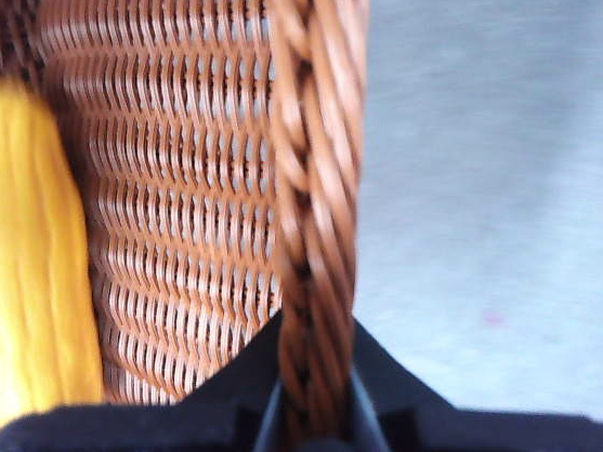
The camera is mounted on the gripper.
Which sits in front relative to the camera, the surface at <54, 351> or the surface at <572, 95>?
Looks like the surface at <54, 351>.
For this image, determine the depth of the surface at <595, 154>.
It's 30.8 cm away.
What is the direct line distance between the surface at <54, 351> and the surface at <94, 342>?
roughly 1.7 cm
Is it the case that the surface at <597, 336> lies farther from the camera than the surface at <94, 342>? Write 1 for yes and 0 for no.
1
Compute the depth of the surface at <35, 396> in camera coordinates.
Estimated at 20.1 cm.
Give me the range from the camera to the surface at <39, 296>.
Depth: 20.4 cm.
